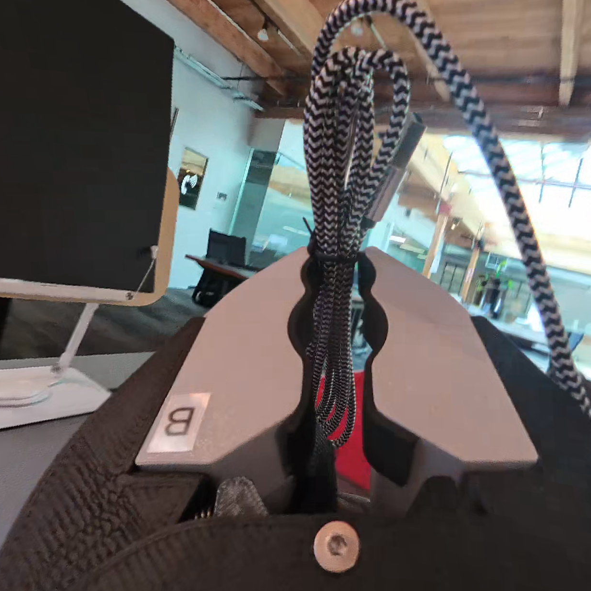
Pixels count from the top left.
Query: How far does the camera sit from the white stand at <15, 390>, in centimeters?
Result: 57.5 centimeters
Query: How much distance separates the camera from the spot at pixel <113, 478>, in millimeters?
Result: 68 millimeters
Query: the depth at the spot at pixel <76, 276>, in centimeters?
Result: 55.5 centimeters
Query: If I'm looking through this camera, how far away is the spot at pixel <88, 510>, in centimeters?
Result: 6.3 centimeters
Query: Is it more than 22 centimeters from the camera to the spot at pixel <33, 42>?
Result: yes
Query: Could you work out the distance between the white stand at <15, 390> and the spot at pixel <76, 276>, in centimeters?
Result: 17.5 centimeters
